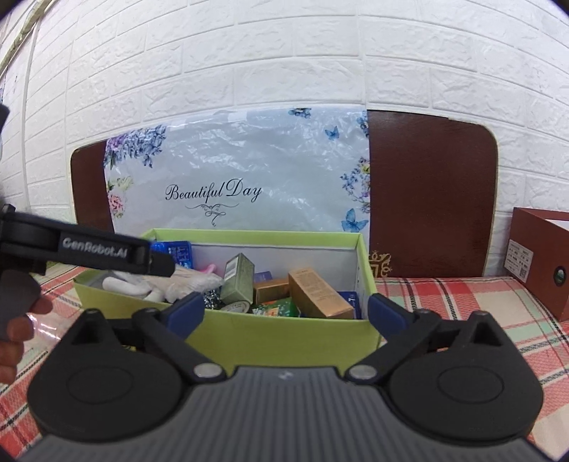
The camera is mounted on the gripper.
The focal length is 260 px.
Straight-line distance, the point at (101, 263) to the point at (498, 277) in inches? Just the number. -> 19.1
What margin of depth does the point at (469, 72) have over the point at (234, 348) in inches? Just the number. -> 4.2
the point at (347, 205) or the point at (204, 348) nearer to camera -> point at (204, 348)
